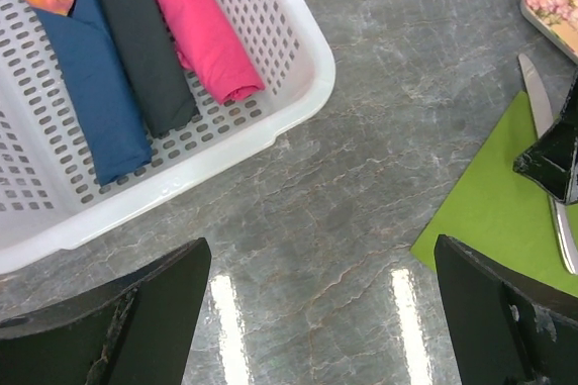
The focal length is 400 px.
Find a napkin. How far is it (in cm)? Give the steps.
Pixel: (209, 45)
Endpoints: (172, 34), (219, 8)
Size in pixels = sqrt((219 - 172)**2 + (34 - 8)**2) = 54 px
Real size ~ 4.6 cm
Distance from the camera = focal length * real size / size in pixels = 400 * 4.6 / 54 = 34.1 cm
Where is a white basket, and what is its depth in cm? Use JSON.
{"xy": [54, 207], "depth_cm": 31.3}
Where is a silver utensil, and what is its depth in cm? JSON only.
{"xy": [541, 110], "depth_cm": 39.5}
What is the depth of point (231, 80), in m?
0.326
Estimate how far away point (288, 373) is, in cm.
33.7
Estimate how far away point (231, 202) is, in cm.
34.8
